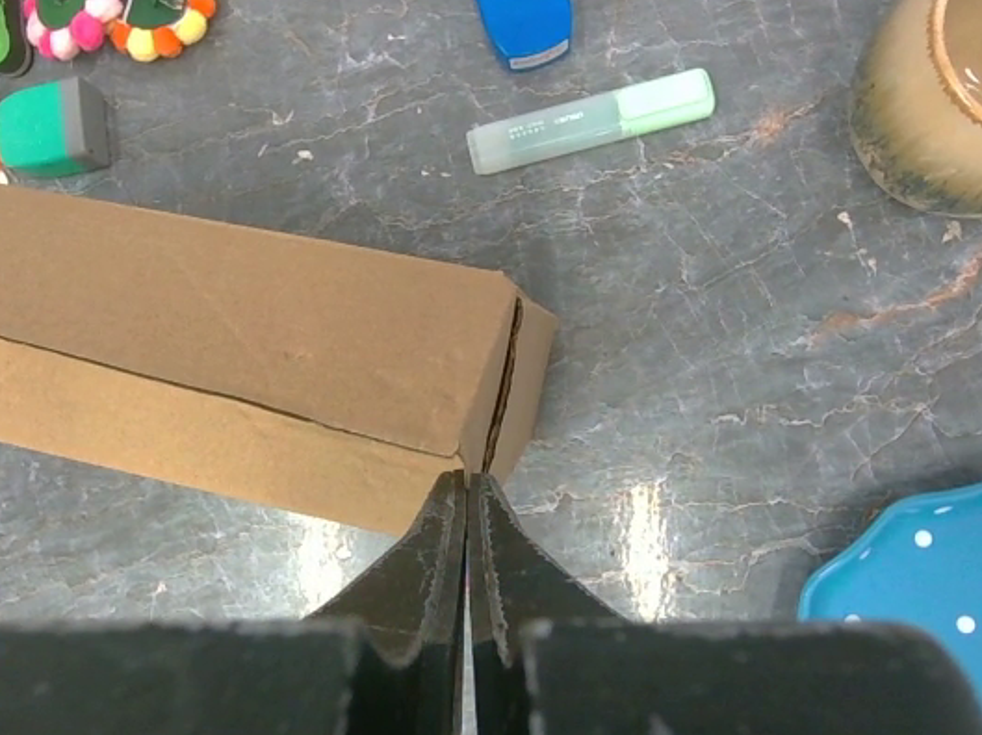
In a selfie-style mirrored version of this photo, is the tan cup on the right side? Return JSON. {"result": "no"}
If the gripper and the tan cup were listed in the camera's left-to-right order, would the tan cup come first? Return JSON. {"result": "no"}
